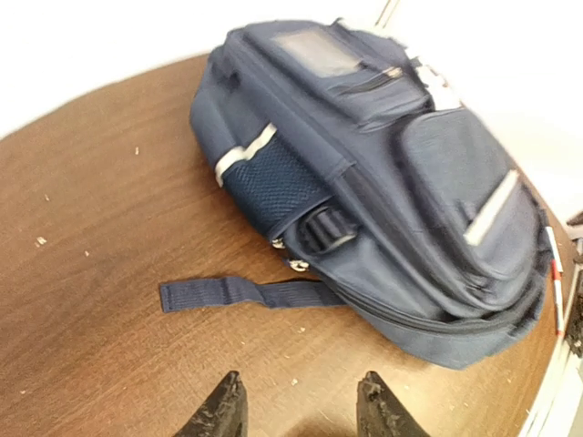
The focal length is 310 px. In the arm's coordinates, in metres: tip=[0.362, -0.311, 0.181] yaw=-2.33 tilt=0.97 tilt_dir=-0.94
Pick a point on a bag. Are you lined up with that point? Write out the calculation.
Bag: at (387, 193)
Going straight down, the gripper lands at: (249, 386)
Gap right in the image ≈ 0.073 m
Gap up in the image ≈ 0.125 m
Image right, in the arm's axes = (cos(yaw), sin(yaw)) = (cos(-2.33), sin(-2.33)) = (-0.688, -0.725)
Image up, in the arm's axes = (-sin(yaw), cos(yaw)) = (0.725, -0.688)
Move = gap right × image right + gap up × image up = 0.073 × (-0.688, -0.725) + 0.125 × (0.725, -0.688) = (0.040, -0.139) m
Target = tip + move = (0.362, -0.311) + (0.040, -0.139) = (0.402, -0.450) m
Length of the move = √(0.040² + (-0.139)²) = 0.145 m
Lined up (within 0.02 m)? 0.145 ≥ 0.02, so no
